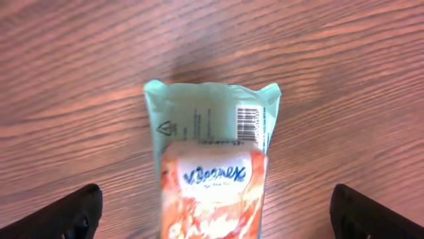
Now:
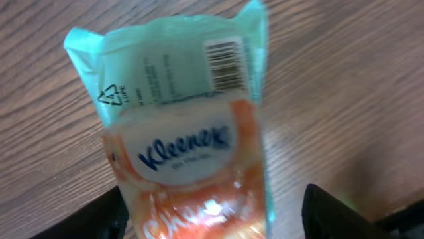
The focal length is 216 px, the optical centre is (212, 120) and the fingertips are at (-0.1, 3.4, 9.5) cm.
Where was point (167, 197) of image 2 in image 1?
[193, 208]
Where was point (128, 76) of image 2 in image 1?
[181, 118]
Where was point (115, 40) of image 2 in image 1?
[177, 91]
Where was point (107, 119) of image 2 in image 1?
[158, 144]
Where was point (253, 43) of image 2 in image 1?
[269, 112]
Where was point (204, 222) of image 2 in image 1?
[212, 233]
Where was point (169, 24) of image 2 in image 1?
[214, 88]
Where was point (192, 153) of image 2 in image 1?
[220, 181]
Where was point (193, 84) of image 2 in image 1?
[223, 132]
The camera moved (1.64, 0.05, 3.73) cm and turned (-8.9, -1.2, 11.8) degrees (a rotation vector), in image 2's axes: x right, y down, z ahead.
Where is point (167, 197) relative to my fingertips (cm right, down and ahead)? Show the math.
Same point in image 1: (193, 208)
Lens distortion: small
Corrected for the turn = (193, 208) rotated by (8.9, 1.2, -11.8) degrees = (212, 173)
Disparity in x = 212 - 167 = 45 px
Pixels from centre = 212 - 212 = 0 px
Depth = (focal length × move right - pixels from centre × move ahead) / disparity = (216 × 1.64 - 0 × 3.73) / 45 = (354.24 - 0) / 45 = 354.24 / 45 = 7.9 cm
Right of the camera = (x - centre x) × depth / focal length = (167 - 212) × 7.9 / 216 = -1.6 cm
Down from the camera = (y - centre y) × depth / focal length = (197 - 120) × 7.9 / 216 = 2.8 cm
From the fingertips = (right, down, depth) - fingertips = (-1.6, 2.8, 7.9) - (-0.1, 3.4, 9.5) = (-1.5, -0.6, -1.6) cm
Is that point where the fingertips would close? maybe
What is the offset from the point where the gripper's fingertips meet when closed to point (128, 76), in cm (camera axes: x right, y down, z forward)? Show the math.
Same point in image 1: (181, 118)
Lens distortion: small
Corrected for the turn = (181, 118) rotated by (8.9, 1.2, -11.8) degrees = (182, 90)
Disparity in x = 182 - 128 = 54 px
Pixels from centre = 182 - 212 = -30 px
Depth = (focal length × move right - pixels from centre × move ahead) / disparity = (216 × 1.64 - (-30) × 3.73) / 54 = (354.24 - (-111.9)) / 54 = 466.14 / 54 = 8.6 cm
Right of the camera = (x - centre x) × depth / focal length = (128 - 212) × 8.6 / 216 = -3.3 cm
Down from the camera = (y - centre y) × depth / focal length = (76 - 120) × 8.6 / 216 = -1.8 cm
From the fingertips = (right, down, depth) - fingertips = (-3.3, -1.8, 8.6) - (-0.1, 3.4, 9.5) = (-3.2, -5.2, -0.9) cm
Is that point where the fingertips would close? no
